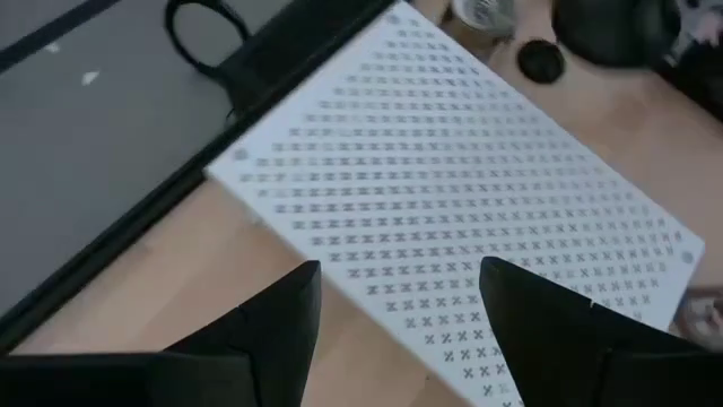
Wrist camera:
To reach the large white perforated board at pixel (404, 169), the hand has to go right.
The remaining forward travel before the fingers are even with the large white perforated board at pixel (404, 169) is 16.4 cm.
